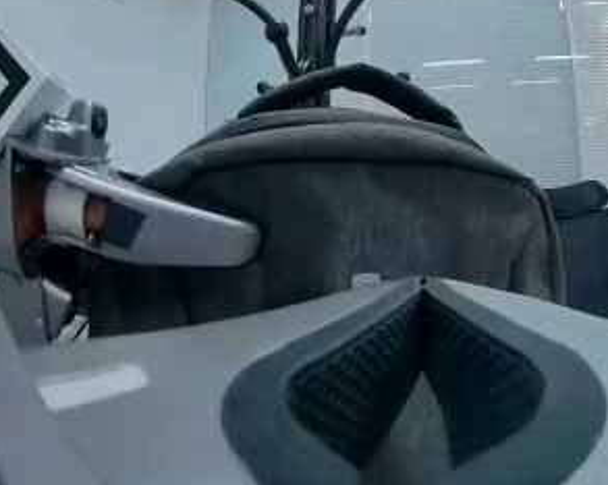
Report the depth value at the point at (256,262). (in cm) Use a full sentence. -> Relative to the camera, the point at (256,262) sits at a depth of 17.4 cm.
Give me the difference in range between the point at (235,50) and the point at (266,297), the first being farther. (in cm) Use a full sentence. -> The depth offset of the point at (235,50) relative to the point at (266,297) is 159.4 cm.
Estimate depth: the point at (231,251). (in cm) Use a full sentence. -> The point at (231,251) sits 16.5 cm from the camera.
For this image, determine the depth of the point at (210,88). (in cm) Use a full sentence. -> The distance from the camera to the point at (210,88) comes out to 193.0 cm.
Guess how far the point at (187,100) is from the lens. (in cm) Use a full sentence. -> The camera is separated from the point at (187,100) by 202.3 cm.
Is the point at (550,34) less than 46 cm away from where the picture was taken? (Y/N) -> N.
